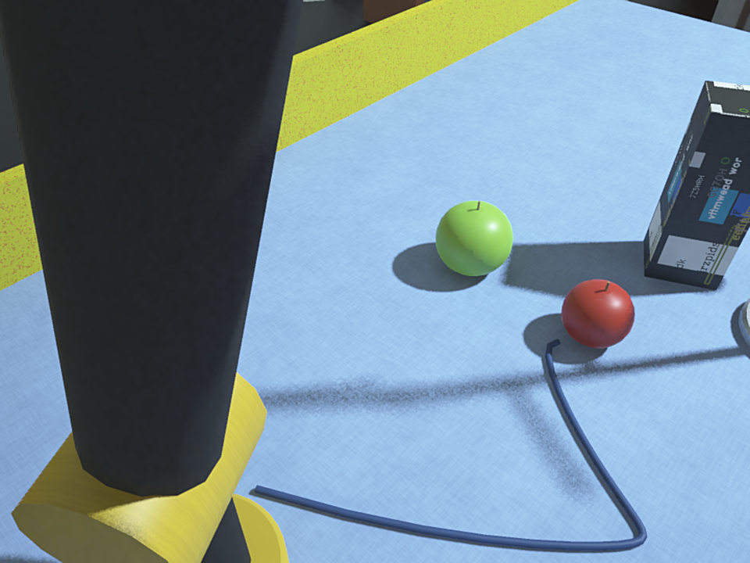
depth to the box seen at column 705, row 193:
57.9 centimeters.
pixel column 275, row 467 depth (from camera):
49.4 centimeters.
depth at pixel column 62, row 397:
54.2 centimeters.
camera depth of pixel column 168, row 368:
19.9 centimeters.
straight-line distance pixel column 684, row 239 to the box seen at column 705, row 193:
5.6 centimeters.
pixel column 90, row 561 camera range:
29.3 centimeters.
which nearer pixel column 49, row 58 vs pixel column 254, row 196:
Pixel column 49, row 58.
